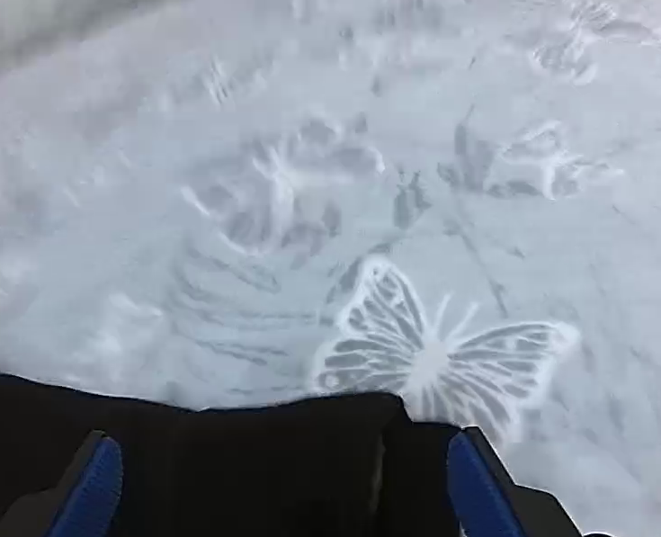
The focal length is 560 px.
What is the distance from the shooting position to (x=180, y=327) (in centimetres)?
28.5

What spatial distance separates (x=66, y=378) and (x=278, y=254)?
0.451 feet

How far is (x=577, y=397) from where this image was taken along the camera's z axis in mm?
199

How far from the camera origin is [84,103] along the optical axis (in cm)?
58.0

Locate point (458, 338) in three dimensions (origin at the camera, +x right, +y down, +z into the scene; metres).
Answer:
(0.055, 0.029, 0.234)

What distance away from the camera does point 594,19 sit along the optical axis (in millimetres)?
400

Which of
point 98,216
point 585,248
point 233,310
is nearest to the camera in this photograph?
point 585,248

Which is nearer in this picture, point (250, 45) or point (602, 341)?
point (602, 341)

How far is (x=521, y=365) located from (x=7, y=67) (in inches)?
42.80

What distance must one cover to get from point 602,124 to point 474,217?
0.113m

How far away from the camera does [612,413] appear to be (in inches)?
7.46

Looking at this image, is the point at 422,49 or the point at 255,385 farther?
the point at 422,49

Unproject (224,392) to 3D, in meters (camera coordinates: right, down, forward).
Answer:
(-0.048, 0.057, 0.249)

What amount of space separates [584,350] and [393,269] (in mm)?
100

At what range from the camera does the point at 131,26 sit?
76.4 centimetres

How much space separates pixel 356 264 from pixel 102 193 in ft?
0.784

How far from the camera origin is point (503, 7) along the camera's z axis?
17.62 inches

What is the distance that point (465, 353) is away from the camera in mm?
228

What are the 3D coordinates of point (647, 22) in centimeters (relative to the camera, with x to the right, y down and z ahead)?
(26.5, -20.4, 37.7)

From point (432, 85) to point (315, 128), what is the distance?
0.090 m

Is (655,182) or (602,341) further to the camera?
(655,182)

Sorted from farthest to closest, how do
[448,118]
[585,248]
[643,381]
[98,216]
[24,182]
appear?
[24,182] > [98,216] > [448,118] > [585,248] > [643,381]

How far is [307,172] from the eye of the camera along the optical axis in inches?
13.69
